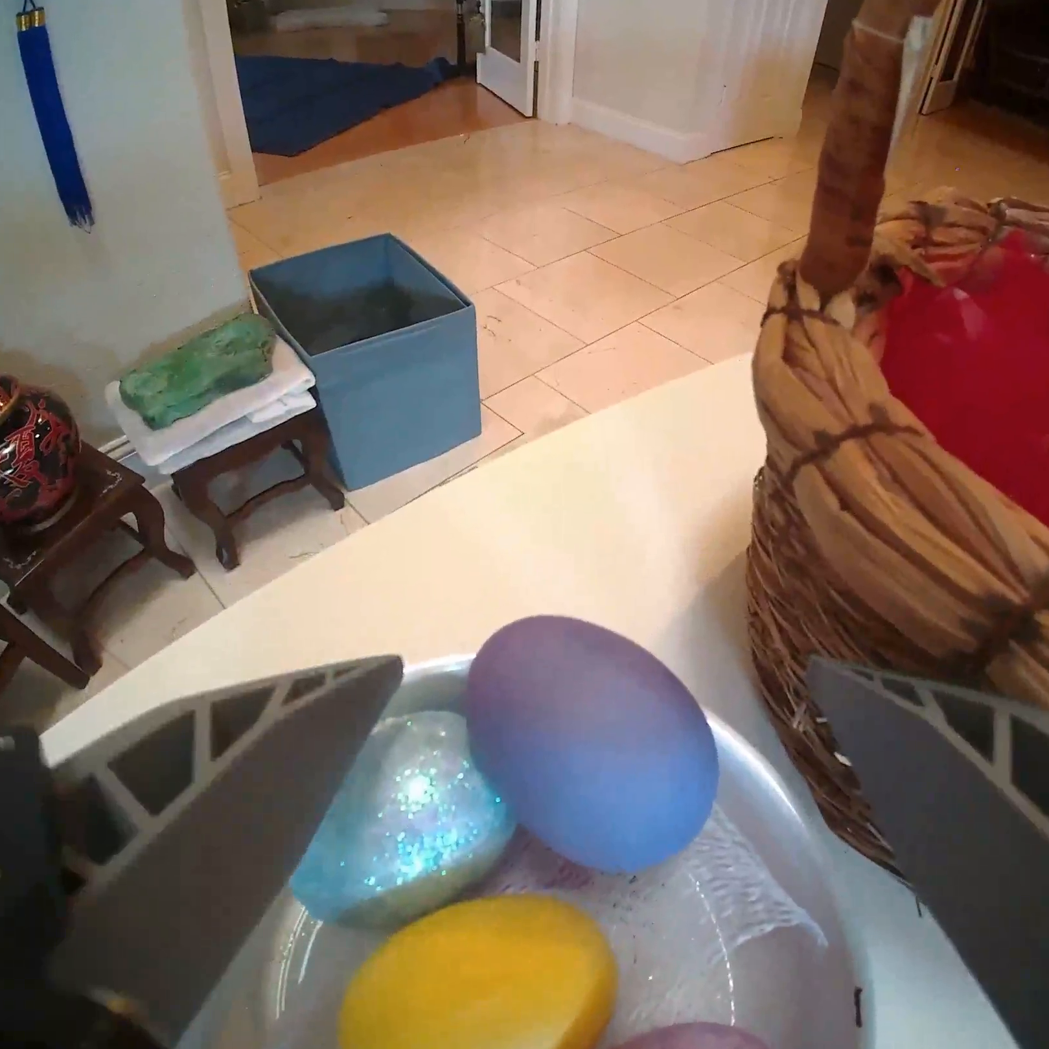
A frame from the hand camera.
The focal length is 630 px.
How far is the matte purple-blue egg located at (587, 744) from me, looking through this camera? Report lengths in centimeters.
10.5 centimeters
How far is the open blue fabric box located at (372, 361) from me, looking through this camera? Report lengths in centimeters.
108.1 centimeters
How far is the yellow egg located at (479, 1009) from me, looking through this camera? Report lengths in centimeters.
9.5 centimeters
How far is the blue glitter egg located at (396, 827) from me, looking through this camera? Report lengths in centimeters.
11.4 centimeters
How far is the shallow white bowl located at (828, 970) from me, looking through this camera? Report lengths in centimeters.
10.9 centimeters
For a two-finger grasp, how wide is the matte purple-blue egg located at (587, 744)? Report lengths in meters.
0.052 meters
